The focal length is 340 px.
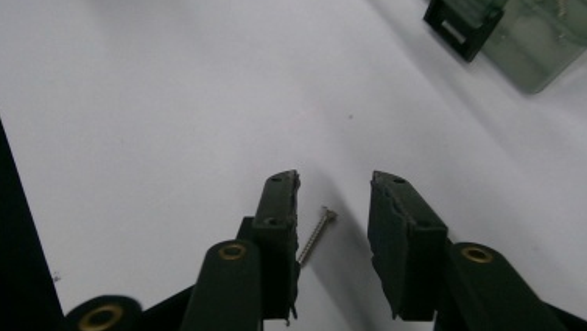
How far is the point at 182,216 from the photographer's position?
0.129 m

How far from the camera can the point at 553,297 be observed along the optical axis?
0.341 feet

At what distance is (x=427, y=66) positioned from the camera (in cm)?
13.8

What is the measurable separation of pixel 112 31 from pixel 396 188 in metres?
0.158

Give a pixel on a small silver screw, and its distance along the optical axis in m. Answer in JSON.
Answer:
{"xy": [318, 233], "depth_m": 0.119}

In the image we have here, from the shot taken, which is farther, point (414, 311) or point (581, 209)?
point (581, 209)

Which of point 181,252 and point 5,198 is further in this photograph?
point 5,198

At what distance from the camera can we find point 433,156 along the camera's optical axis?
0.125 meters

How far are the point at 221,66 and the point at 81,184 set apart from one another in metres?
0.077

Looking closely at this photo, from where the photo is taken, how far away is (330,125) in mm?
134

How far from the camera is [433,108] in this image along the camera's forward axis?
131 millimetres

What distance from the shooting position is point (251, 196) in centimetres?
12.8

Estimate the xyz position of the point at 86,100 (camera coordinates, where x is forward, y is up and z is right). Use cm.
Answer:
(15.5, 3.0, -9.4)

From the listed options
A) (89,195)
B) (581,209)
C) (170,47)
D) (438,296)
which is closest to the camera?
(438,296)

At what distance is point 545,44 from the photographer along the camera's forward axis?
10.6cm

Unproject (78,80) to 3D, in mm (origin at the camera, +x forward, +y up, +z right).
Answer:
(159, 40, -100)

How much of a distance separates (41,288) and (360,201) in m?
0.134

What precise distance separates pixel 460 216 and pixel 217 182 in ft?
0.295
